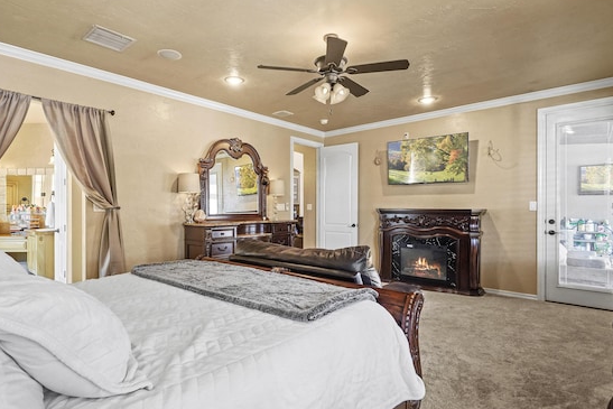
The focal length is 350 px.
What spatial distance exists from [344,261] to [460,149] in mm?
3868

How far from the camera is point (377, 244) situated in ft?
19.9

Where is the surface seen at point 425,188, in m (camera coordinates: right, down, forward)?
(1.86, -0.24, 5.60)

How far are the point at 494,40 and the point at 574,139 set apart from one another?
214 cm

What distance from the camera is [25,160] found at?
219 inches

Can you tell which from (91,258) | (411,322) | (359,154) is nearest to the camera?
(411,322)

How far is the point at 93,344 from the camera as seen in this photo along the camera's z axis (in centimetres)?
86

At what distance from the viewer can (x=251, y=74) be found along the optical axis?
3.79m

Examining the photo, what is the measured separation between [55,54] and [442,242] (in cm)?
512

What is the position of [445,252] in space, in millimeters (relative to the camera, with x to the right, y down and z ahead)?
(1984, 695, 5097)

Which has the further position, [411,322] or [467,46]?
[467,46]

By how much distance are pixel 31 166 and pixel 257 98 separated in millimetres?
4126

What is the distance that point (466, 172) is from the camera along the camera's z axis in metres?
5.14

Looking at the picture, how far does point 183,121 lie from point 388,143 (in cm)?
327

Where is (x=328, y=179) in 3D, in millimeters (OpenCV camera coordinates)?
(412, -464, 6640)

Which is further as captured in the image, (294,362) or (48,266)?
(48,266)

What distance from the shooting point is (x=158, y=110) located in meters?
4.19

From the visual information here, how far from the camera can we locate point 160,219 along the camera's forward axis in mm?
4236

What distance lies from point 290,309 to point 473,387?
1.69 meters

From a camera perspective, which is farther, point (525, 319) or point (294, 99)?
point (294, 99)

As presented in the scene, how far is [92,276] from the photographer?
3.63 meters

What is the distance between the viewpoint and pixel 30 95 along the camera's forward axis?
316 centimetres

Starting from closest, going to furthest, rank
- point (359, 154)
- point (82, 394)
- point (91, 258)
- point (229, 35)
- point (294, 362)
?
point (82, 394)
point (294, 362)
point (229, 35)
point (91, 258)
point (359, 154)
